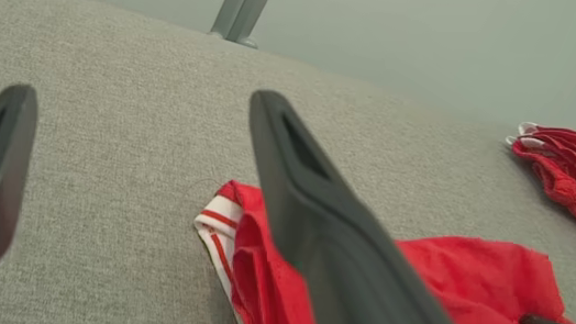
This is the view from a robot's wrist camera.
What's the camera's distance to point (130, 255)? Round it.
11 inches
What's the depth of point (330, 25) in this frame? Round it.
37 inches
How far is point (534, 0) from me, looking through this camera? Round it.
39 inches
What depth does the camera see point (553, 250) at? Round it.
19 inches
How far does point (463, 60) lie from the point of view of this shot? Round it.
41 inches
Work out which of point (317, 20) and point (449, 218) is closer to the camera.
Point (449, 218)
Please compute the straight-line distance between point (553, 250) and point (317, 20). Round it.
21 inches
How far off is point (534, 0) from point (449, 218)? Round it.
27 inches
